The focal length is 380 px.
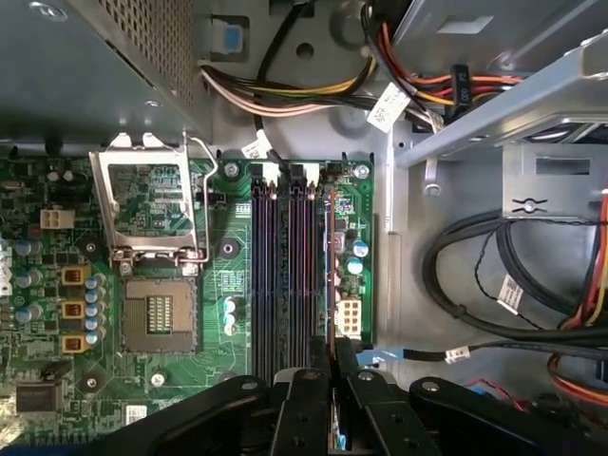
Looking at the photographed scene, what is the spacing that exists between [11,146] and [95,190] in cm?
5.1

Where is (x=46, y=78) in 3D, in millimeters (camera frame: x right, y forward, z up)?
(-79, 114, 47)

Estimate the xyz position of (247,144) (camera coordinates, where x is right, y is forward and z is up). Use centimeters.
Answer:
(-3.3, 21.4, 5.0)

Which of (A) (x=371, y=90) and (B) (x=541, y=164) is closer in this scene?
(B) (x=541, y=164)

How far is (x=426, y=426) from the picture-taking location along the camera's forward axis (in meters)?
0.103

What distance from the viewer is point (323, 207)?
0.674 feet

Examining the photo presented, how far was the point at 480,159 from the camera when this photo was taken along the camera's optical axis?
0.217 m

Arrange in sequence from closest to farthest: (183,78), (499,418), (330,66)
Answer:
(499,418), (183,78), (330,66)

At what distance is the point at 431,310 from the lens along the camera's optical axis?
0.229 m

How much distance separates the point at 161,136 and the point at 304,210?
80mm

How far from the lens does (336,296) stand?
205 millimetres

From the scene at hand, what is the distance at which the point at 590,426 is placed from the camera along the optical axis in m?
0.208

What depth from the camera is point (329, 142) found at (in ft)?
0.716

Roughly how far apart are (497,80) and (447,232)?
86mm

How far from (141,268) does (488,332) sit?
0.208m

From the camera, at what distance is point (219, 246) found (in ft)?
0.678

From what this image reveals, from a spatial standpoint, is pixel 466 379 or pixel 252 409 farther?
pixel 466 379
